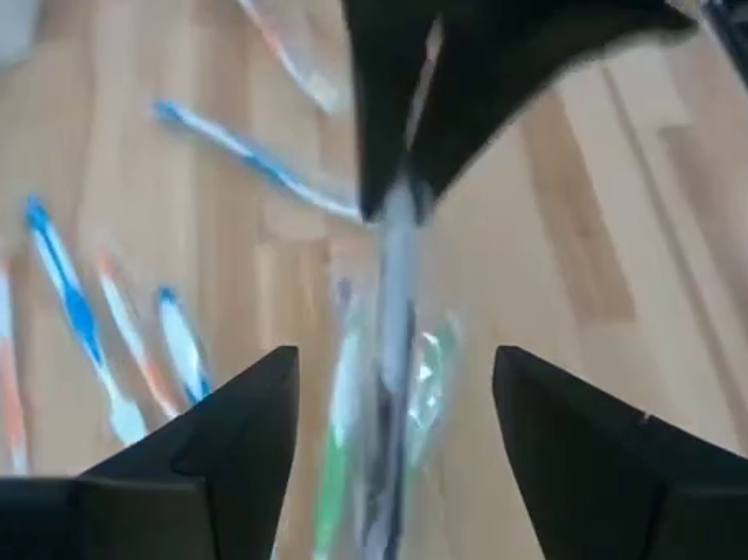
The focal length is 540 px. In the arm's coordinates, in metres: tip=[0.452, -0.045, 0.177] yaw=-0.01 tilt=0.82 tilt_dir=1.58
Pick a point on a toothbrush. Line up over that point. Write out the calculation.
Toothbrush: at (173, 114)
Going straight down, the gripper lands at: (385, 467)
Gap right in the picture ~ -0.142 m
Gap up in the picture ~ 0.230 m
Picture right, in the arm's axes = (cos(yaw), sin(yaw)) = (cos(-0.01), sin(-0.01)) = (1.000, -0.010)
Picture up, in the arm's axes = (-sin(yaw), cos(yaw)) = (0.010, 1.000)
Move = gap right * picture right + gap up * picture up = -0.142 * (1.000, -0.010) + 0.230 * (0.010, 1.000) = (-0.140, 0.231) m
Target = tip + move = (0.452, -0.045) + (-0.140, 0.231) = (0.312, 0.186) m
Distance to move = sqrt((-0.140)**2 + 0.231**2) = 0.270 m
Lined up before the move (within 0.02 m)? 0.270 >= 0.02, so no
